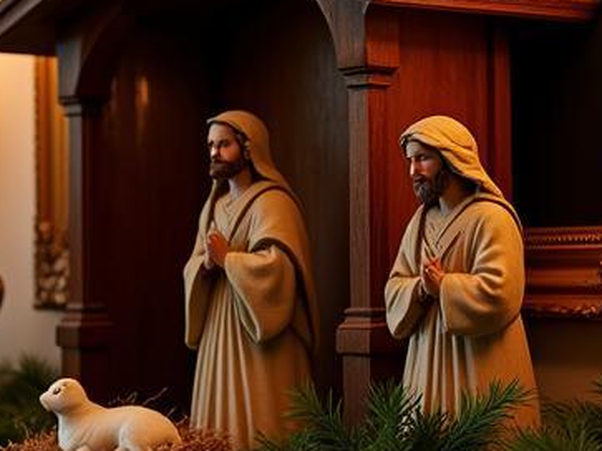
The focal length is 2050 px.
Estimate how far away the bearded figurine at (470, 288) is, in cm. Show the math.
Edge pixels: (430, 116), (456, 417)
True span ≈ 27.1 cm
Span in pixels = √((456 - 430)² + (417 - 116)²) = 302 px
Depth = focal length · true span / span in pixels = 2050 · 27.1 / 302 = 184.0 cm
